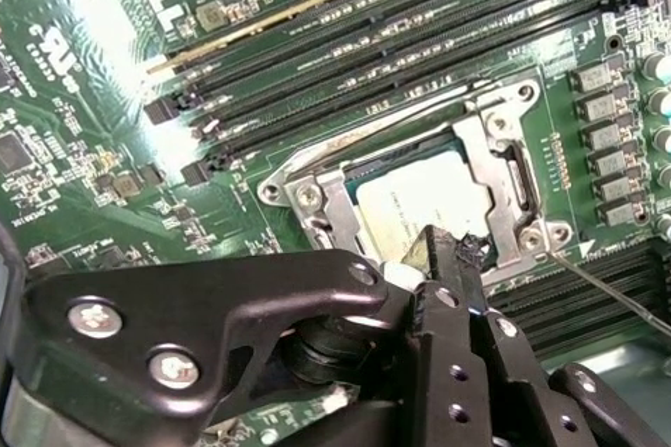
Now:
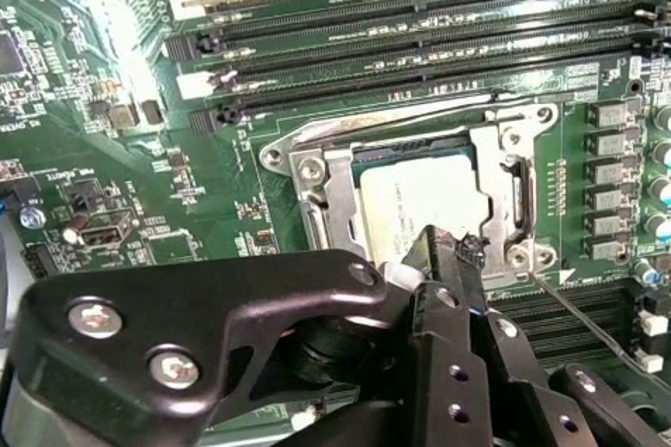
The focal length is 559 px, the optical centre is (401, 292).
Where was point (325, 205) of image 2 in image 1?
[329, 228]
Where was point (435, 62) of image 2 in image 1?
[404, 67]
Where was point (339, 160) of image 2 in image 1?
[332, 182]
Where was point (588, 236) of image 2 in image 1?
[600, 204]
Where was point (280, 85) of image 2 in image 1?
[262, 122]
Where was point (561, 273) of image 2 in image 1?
[582, 246]
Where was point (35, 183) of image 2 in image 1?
[65, 261]
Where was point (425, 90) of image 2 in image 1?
[401, 96]
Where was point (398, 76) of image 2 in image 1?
[371, 89]
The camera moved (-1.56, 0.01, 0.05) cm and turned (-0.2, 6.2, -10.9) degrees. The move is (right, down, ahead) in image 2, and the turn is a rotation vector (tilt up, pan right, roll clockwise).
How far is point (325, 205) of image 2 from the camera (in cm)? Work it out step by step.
In image 1: (329, 228)
Lens distortion: small
With the camera's turn undone = (329, 228) rotated by (0.2, -6.2, 10.9) degrees = (281, 206)
Shift in x = 281 - 325 = -44 px
Pixels from centre = 281 - 401 = -120 px
Depth = (focal length * move right - pixels from centre * move ahead) / shift = (559 * (-1.56) - (-120) * 0.05) / (-44) = (-872.04 - (-6)) / (-44) = -866.04 / (-44) = 19.7 cm
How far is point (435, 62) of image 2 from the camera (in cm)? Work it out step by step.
In image 1: (404, 67)
Lens distortion: small
With the camera's turn undone = (404, 67) rotated by (0.2, -6.2, 10.9) degrees = (387, 63)
Shift in x = 387 - 435 = -48 px
Pixels from centre = 387 - 401 = -14 px
Depth = (focal length * move right - pixels from centre * move ahead) / shift = (559 * (-1.56) - (-14) * 0.05) / (-48) = (-872.04 - (-0.7)) / (-48) = -871.34 / (-48) = 18.2 cm
